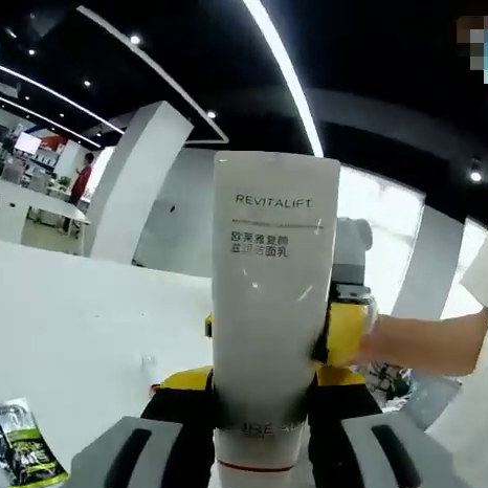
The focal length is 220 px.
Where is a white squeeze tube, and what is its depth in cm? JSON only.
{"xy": [274, 206], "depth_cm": 7.1}
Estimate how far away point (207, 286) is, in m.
1.633
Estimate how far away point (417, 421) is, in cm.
84.6
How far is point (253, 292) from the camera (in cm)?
7.6
